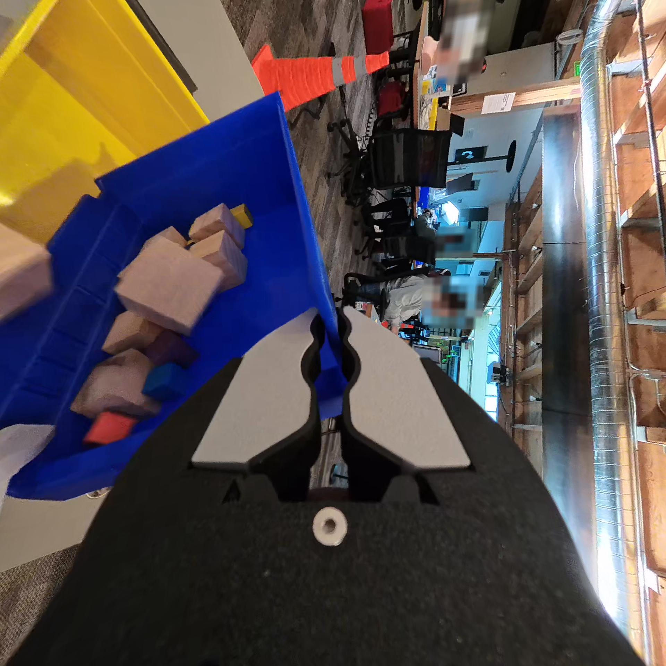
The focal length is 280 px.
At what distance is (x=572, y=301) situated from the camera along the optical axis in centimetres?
357.5

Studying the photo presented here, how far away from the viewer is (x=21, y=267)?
0.166 metres

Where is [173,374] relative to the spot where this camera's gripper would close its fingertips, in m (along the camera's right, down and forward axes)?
(-0.115, 0.040, 0.061)

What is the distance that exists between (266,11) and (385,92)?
107.96 inches

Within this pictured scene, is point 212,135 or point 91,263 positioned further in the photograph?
point 212,135

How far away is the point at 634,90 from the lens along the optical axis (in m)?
3.818

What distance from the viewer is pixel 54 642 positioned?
4.0 centimetres

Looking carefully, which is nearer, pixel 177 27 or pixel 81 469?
pixel 81 469

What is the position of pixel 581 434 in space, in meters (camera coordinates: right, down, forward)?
(2.822, 1.157, 3.177)

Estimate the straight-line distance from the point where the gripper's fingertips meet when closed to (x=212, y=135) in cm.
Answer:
24.8

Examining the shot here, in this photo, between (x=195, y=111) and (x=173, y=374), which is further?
(x=195, y=111)

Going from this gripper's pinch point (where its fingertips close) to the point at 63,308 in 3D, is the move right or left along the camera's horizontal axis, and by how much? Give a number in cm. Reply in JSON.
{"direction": "left", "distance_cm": 19.7}

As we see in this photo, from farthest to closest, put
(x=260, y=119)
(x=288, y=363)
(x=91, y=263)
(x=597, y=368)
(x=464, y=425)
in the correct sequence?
(x=597, y=368), (x=260, y=119), (x=91, y=263), (x=288, y=363), (x=464, y=425)

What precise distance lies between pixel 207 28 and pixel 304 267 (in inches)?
17.58

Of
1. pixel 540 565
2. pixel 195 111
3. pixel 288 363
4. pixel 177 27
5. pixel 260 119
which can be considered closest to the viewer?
pixel 540 565

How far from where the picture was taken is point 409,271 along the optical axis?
1.939m

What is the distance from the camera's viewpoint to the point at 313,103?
2.179 meters

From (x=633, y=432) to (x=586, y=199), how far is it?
8.778 feet

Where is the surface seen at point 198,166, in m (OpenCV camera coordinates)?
(-0.138, -0.170, 0.286)

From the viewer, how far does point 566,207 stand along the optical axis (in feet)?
12.882

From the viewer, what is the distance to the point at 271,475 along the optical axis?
66 mm

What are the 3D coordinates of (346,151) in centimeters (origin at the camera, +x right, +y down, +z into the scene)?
(14.1, -192.1, 295.6)

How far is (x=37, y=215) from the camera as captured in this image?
255 mm

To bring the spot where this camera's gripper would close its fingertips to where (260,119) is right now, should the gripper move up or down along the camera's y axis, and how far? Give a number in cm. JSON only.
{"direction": "up", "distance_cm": 19.5}

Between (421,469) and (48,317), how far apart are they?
258 millimetres

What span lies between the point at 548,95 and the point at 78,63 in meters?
6.336

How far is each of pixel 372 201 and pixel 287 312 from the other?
13.768ft
